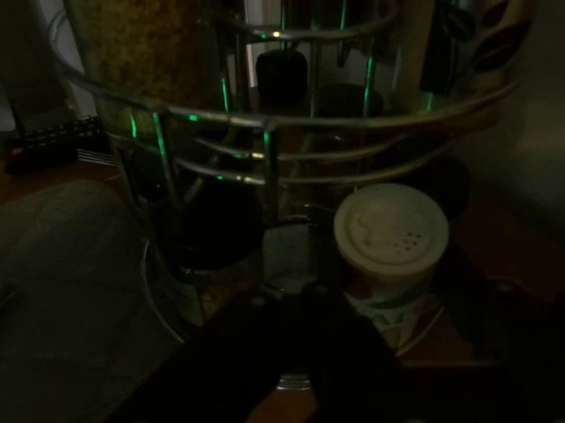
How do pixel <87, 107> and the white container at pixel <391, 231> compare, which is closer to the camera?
The white container at pixel <391, 231>

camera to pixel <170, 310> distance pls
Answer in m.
Roughly 0.248m

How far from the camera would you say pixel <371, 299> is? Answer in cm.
Roughly 15.1cm

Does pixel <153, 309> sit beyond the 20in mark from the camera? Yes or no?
No

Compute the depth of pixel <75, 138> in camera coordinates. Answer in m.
Roughly 0.372m

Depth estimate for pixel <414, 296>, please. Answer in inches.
Roughly 5.9in

